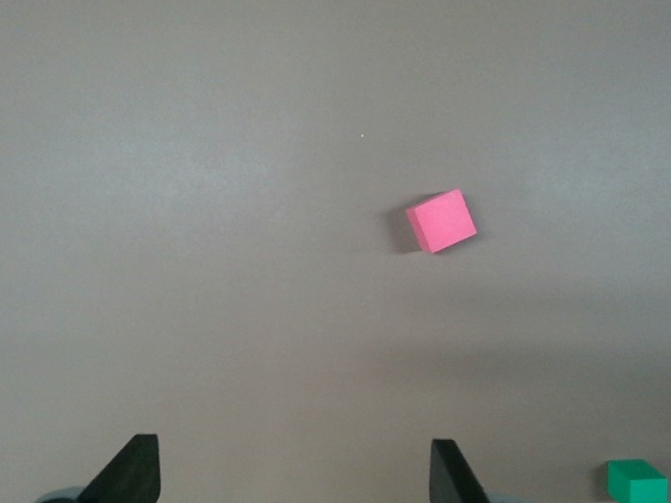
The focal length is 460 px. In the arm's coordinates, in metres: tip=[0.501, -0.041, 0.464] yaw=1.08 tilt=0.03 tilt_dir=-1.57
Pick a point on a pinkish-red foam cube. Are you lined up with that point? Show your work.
Pinkish-red foam cube: pixel (441, 219)
Where the gripper would land: (326, 300)
Error right in the picture ≈ 0.142 m
Error up in the picture ≈ 0.102 m
Picture right, in the arm's axes = (cos(yaw), sin(yaw)) = (cos(1.08), sin(1.08)) = (0.471, 0.882)
Picture up, in the arm's axes = (-sin(yaw), cos(yaw)) = (-0.882, 0.471)
Move = error right · picture right + error up · picture up = 0.142 · (0.471, 0.882) + 0.102 · (-0.882, 0.471) = (-0.023, 0.173) m
New position = tip + move = (0.501, -0.041) + (-0.023, 0.173) = (0.478, 0.132) m
Distance to move = √((-0.023)² + 0.173²) = 0.175 m
Lined up (within 0.02 m)? 0.175 ≥ 0.02, so no
